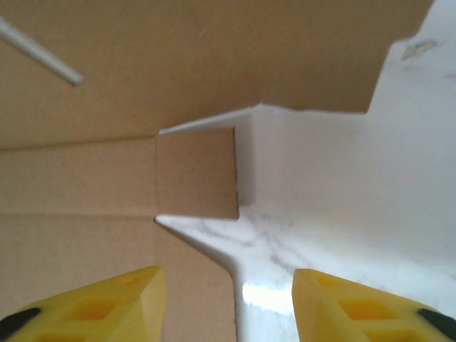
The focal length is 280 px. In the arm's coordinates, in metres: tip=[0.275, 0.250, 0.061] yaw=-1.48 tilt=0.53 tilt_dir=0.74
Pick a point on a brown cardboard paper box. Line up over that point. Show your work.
Brown cardboard paper box: at (78, 226)
Going straight down, the gripper lands at: (263, 244)
Offset right in the image ≈ -0.118 m
Offset up in the image ≈ 0.001 m
Image right, in the arm's axes = (cos(yaw), sin(yaw)) = (cos(-1.48), sin(-1.48)) = (0.091, -0.996)
Image up, in the arm's axes = (-sin(yaw), cos(yaw)) = (0.996, 0.091)
Move = offset right × image right + offset up × image up = -0.118 × (0.091, -0.996) + 0.001 × (0.996, 0.091) = (-0.010, 0.118) m
Goal = tip + move = (0.275, 0.250) + (-0.010, 0.118) = (0.265, 0.368) m
Length of the move = √((-0.010)² + 0.118²) = 0.118 m
Lined up before the move (within 0.02 m)? 0.118 ≥ 0.02, so no
